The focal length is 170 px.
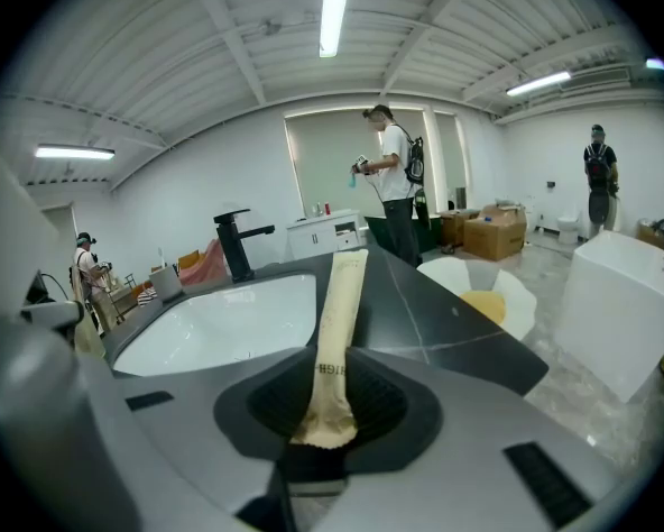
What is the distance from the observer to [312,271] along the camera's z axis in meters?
0.409

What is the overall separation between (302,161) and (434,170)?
2.496 meters

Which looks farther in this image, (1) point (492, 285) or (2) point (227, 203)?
(2) point (227, 203)

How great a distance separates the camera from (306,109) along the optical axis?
2.174 meters

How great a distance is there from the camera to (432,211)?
298.4 cm

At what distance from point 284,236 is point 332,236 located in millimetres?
908

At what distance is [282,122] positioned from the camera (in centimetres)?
217.9

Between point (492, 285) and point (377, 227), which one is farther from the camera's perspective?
point (377, 227)

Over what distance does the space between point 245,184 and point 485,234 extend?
357.7 centimetres

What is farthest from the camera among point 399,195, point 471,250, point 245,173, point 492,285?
point 245,173

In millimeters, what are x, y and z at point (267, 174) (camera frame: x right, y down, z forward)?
(-1034, -1454, 2413)

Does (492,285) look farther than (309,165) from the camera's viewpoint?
No

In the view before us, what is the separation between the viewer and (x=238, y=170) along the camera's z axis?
2315 mm

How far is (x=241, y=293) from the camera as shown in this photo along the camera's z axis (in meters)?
0.385

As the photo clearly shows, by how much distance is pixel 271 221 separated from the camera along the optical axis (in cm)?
264.2

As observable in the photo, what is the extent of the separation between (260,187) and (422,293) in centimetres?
287.7

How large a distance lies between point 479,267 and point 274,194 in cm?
279.7

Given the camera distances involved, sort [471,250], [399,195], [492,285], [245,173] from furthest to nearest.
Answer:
[245,173] > [471,250] > [399,195] > [492,285]

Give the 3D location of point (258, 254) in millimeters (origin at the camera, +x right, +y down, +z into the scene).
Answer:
(-1256, -199, 2762)

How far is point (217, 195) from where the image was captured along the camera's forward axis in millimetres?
2384

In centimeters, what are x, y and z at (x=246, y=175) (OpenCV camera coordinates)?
(-138.5, -144.5, 236.4)

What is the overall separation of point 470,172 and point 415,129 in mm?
1477

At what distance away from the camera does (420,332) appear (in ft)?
0.531
